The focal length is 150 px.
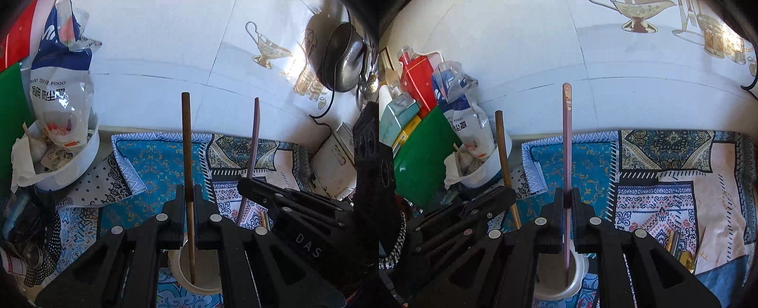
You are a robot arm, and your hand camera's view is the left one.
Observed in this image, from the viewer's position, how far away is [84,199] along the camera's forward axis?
19.1cm

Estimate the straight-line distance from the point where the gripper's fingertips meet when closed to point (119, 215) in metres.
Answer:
0.172

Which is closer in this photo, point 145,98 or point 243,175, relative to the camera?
point 145,98

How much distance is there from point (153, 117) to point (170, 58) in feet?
0.437

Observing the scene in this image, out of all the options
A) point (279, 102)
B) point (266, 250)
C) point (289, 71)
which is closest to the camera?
point (266, 250)

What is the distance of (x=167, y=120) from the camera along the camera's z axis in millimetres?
316

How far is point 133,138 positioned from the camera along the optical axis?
1.007 ft

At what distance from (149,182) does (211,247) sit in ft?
0.778

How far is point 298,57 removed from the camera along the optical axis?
0.678ft

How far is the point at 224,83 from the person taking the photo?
0.865 ft

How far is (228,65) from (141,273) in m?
0.302

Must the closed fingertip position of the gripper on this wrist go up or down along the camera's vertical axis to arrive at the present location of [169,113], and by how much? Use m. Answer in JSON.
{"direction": "up", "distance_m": 0.118}

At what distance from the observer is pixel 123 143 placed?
30.9 cm

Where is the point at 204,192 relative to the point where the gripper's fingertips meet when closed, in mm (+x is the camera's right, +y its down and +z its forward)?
(30, 49, 170)

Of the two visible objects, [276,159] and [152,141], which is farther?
[276,159]

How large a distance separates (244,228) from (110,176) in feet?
0.878

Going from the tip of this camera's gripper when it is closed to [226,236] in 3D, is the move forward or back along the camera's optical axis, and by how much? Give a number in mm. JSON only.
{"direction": "back", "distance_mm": 67}

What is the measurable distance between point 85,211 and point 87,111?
6.96 inches

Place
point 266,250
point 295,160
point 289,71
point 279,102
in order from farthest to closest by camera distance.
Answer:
point 295,160
point 279,102
point 289,71
point 266,250

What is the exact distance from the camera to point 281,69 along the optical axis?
0.235 metres

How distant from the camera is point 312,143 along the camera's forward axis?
0.438 meters

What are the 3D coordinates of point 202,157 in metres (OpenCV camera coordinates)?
(0.033, 0.011, 0.371)

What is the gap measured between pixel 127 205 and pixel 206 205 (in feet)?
0.669

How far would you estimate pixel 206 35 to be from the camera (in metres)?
0.188

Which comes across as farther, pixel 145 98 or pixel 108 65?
pixel 145 98

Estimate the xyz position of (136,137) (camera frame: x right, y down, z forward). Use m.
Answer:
(-0.120, -0.033, 0.308)

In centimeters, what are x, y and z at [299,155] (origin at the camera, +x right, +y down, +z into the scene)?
(40.5, 1.0, 42.7)
